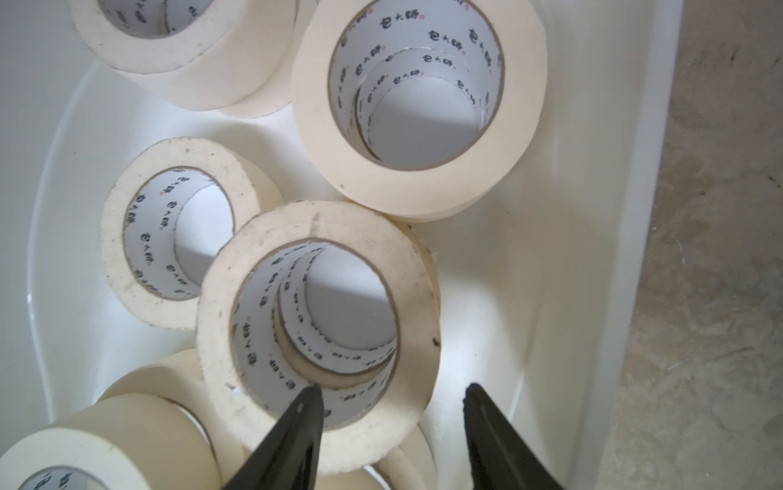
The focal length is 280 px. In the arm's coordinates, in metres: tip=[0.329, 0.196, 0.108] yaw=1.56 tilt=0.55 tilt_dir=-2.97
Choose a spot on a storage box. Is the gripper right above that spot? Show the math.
Storage box: at (593, 212)
Spot straight below the gripper: (398, 372)
Offset right in the picture ≈ 0.081 m
Offset up in the picture ≈ 0.065 m
Picture right, in the arm's axes = (cos(yaw), sin(yaw)) = (cos(1.56), sin(1.56)) = (0.011, 1.000)
Picture up, in the arm's axes = (-sin(yaw), cos(yaw)) = (-1.000, 0.011)
Move = offset right · picture right + offset up · picture up = 0.081 · (0.011, 1.000) + 0.065 · (-1.000, 0.011) = (-0.064, 0.082) m
New position = tip + move = (0.329, 0.196) + (-0.064, 0.082) = (0.265, 0.278) m
Distance to move = √((-0.064)² + 0.082²) = 0.104 m
Lined up (within 0.02 m)? 0.104 ≥ 0.02, so no
